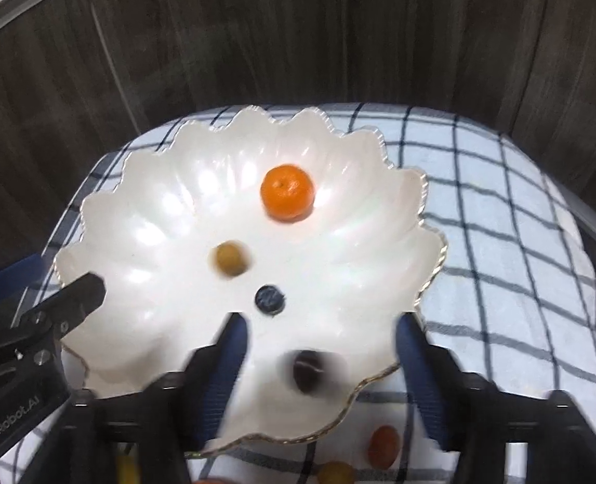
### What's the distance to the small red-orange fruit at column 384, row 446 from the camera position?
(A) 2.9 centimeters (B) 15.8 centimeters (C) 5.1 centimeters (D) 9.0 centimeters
(B) 15.8 centimeters

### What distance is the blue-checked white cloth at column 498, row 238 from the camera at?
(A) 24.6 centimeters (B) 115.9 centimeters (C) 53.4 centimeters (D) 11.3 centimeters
(A) 24.6 centimeters

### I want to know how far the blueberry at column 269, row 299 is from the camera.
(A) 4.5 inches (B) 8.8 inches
(B) 8.8 inches

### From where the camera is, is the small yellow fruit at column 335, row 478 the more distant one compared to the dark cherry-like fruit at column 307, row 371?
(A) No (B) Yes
(A) No

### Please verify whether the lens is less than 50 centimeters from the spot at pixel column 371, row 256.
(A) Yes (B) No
(A) Yes

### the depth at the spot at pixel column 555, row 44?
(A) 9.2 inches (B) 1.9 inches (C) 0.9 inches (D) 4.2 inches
(A) 9.2 inches

